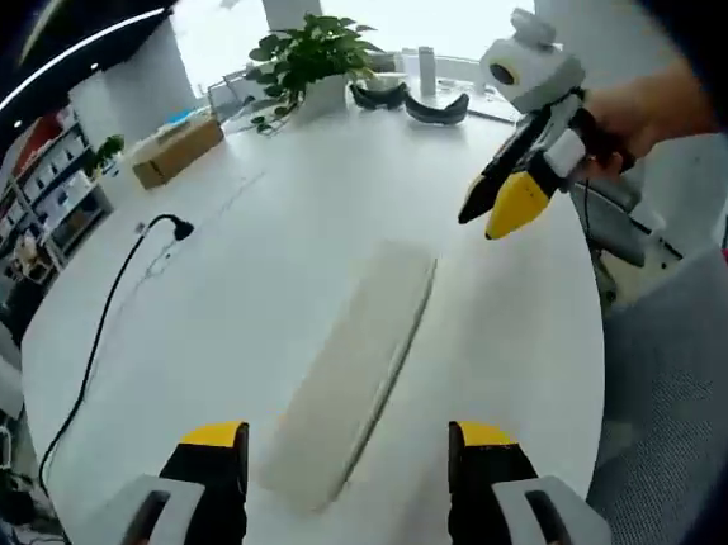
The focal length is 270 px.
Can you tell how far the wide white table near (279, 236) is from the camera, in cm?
32.8cm.
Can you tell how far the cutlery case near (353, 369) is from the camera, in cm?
21.5cm.
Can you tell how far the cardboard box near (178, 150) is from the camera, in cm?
57.3cm.
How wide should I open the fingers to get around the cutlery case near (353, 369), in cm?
The cutlery case near (353, 369): about 6.8cm.
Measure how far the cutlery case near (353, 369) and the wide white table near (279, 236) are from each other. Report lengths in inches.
Just about 8.0in.
